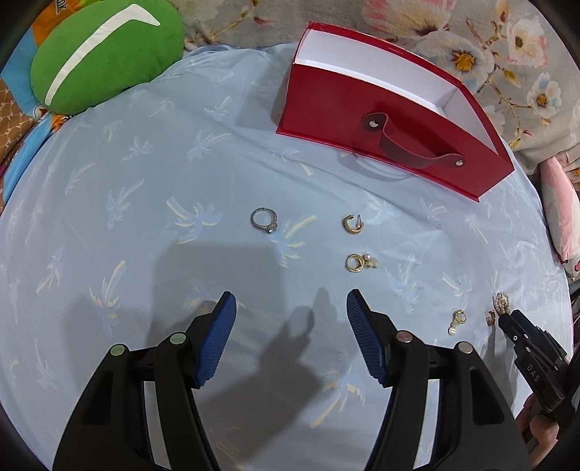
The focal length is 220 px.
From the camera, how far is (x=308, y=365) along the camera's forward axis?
0.423 feet

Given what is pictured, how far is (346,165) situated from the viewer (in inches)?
9.00

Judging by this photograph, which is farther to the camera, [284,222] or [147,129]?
[147,129]

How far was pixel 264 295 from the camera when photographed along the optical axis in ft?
0.49

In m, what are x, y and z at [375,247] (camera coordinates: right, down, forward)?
(0.074, 0.010, 0.182)

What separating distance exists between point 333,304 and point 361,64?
1.391 ft

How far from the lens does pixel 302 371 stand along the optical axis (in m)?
0.13

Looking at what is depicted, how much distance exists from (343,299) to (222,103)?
28.1 centimetres

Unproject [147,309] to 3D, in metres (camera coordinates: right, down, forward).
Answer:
(-0.100, 0.052, 0.128)

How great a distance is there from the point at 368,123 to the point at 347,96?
40 millimetres

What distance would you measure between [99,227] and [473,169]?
0.43m

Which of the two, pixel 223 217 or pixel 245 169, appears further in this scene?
pixel 245 169

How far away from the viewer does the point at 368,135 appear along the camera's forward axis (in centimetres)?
22.2

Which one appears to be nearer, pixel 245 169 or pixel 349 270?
pixel 349 270

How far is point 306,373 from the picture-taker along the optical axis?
126mm

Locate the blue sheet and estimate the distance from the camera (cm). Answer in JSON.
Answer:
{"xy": [145, 217], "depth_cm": 16.0}

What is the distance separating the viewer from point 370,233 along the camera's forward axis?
189 millimetres

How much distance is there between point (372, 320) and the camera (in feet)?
0.29
